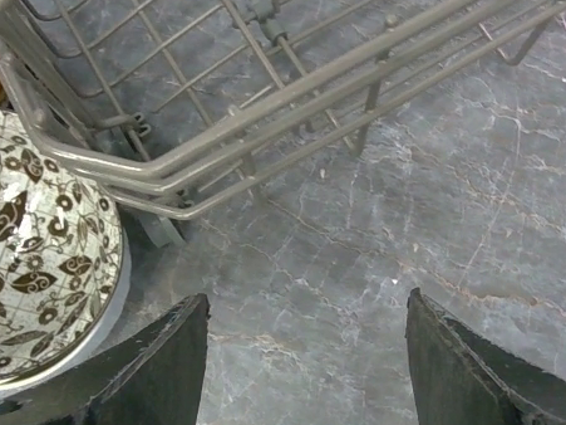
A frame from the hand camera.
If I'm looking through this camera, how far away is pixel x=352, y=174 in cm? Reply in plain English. About 33.6 centimeters from the camera.
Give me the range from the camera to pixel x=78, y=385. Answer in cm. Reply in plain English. It's 8.6 centimeters away.
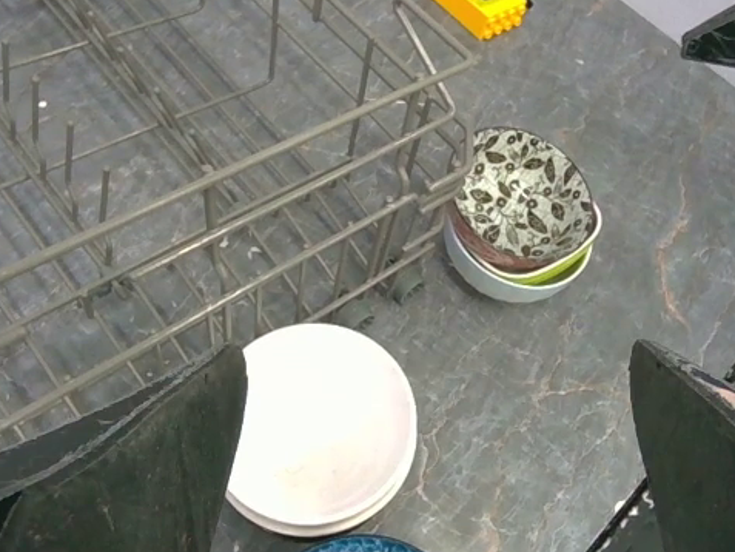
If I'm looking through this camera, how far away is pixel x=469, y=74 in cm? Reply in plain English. About 68.5 centimeters from the camera.
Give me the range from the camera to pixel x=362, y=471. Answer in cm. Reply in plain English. It's 34.9 centimeters away.
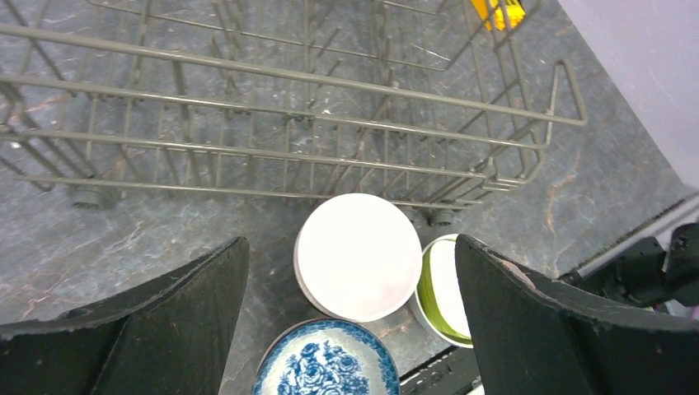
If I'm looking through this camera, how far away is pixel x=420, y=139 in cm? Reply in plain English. About 50.3 centimeters from the camera.
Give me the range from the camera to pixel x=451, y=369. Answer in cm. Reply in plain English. It's 40.5 centimeters away.
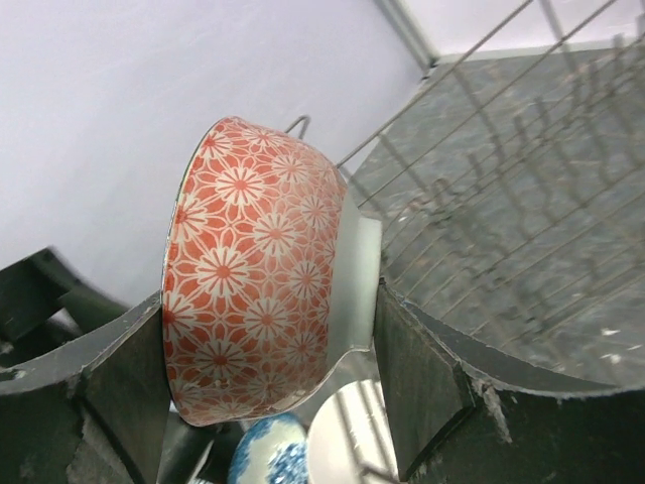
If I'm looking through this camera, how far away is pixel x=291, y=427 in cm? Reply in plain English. About 47.6 centimeters from the camera.
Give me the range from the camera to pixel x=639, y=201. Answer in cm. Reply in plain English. It's 46.1 centimeters away.
